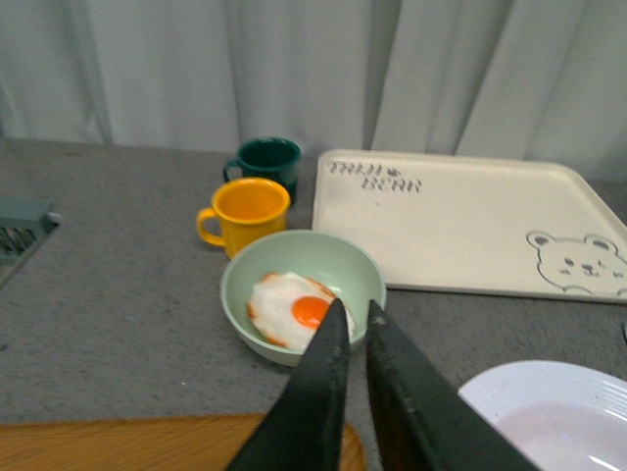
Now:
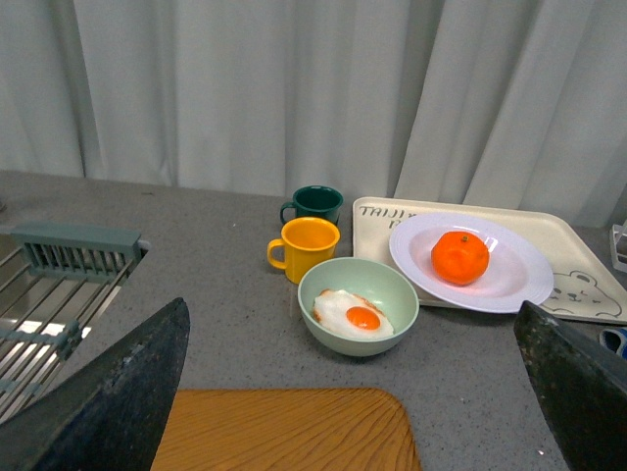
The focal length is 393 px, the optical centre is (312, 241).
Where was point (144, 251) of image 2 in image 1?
[56, 226]
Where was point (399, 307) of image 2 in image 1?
[362, 295]
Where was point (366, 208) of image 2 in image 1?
[336, 163]
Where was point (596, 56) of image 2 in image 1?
out of view
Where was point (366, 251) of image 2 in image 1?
[331, 218]
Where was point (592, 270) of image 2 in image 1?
[612, 234]
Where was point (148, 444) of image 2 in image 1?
on the gripper
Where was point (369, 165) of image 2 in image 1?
[338, 109]
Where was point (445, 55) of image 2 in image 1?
out of view
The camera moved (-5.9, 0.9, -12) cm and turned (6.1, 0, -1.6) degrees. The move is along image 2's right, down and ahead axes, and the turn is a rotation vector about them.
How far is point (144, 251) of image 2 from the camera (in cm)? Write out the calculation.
Same point in image 1: (56, 226)
Lens distortion: small
Corrected for the turn = (56, 226) rotated by (-6.1, 0, 1.6) degrees = (56, 261)
Disparity in x = 56 - 144 = -88 px
Pixels from centre = 56 - 312 = -256 px
Depth = (focal length * move right - pixels from centre * move ahead) / disparity = (393 * (-5.9) - (-256) * (-12)) / (-88) = (-2318.7 - 3072) / (-88) = -5390.7 / (-88) = 61.3 cm
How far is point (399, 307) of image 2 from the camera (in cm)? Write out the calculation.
Same point in image 1: (362, 295)
Lens distortion: small
Corrected for the turn = (362, 295) rotated by (-6.1, 0, 1.6) degrees = (361, 340)
Disparity in x = 361 - 399 = -38 px
Pixels from centre = 361 - 312 = 49 px
Depth = (focal length * move right - pixels from centre * move ahead) / disparity = (393 * (-5.9) - 49 * (-12)) / (-38) = (-2318.7 - (-588)) / (-38) = -1730.7 / (-38) = 45.5 cm
